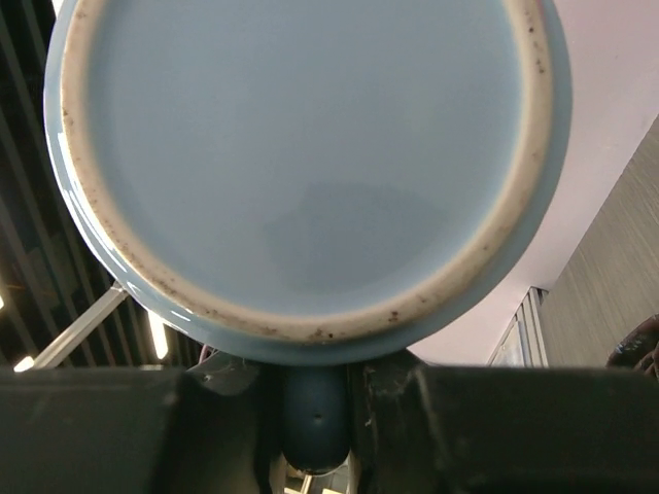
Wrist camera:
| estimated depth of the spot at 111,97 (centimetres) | 8 |
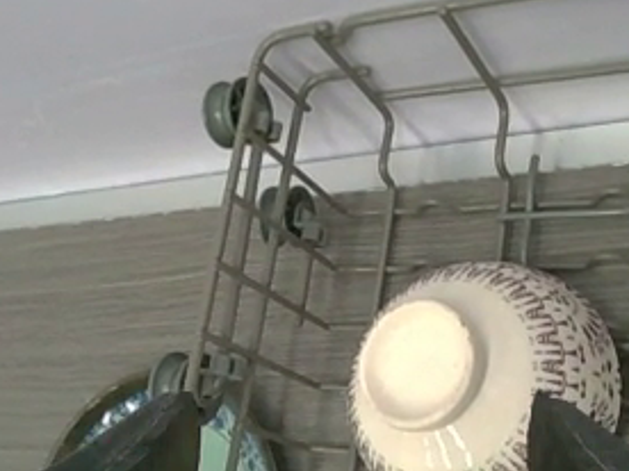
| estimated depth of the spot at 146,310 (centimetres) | 49 |
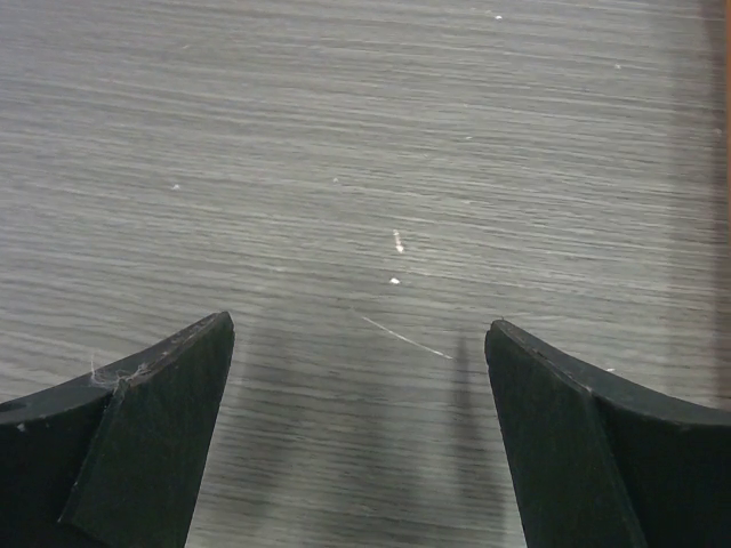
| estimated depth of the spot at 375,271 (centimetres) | 18 |
